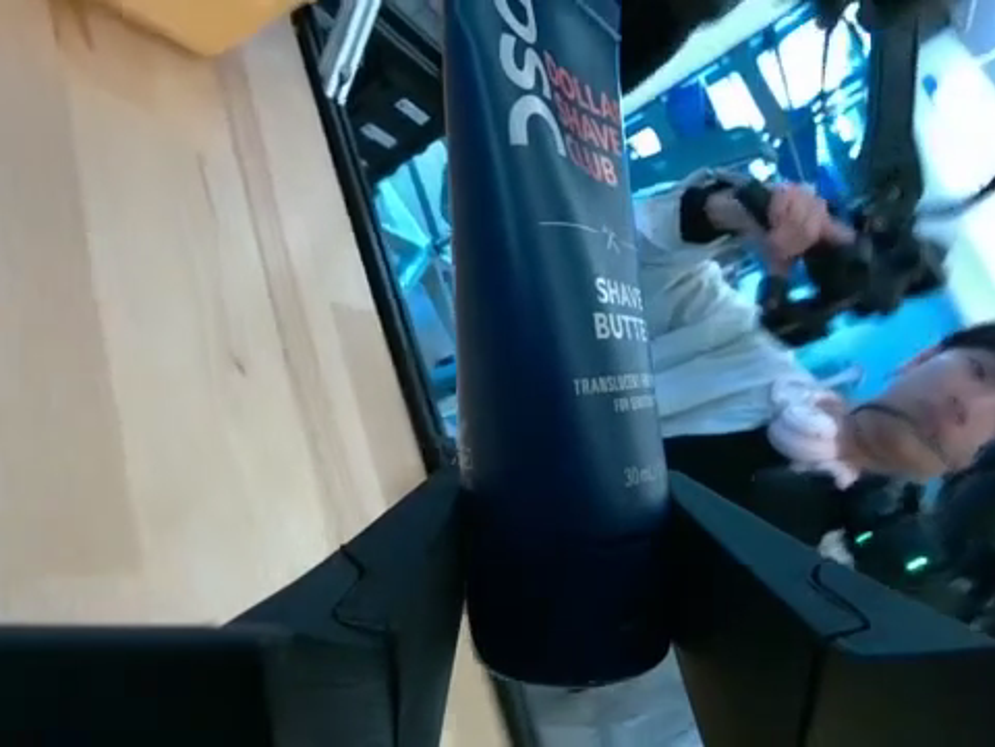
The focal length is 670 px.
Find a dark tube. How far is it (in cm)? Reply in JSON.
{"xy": [556, 355], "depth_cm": 8.8}
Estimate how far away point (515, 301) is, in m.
0.088
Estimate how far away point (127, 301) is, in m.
0.279
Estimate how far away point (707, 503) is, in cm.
9.1
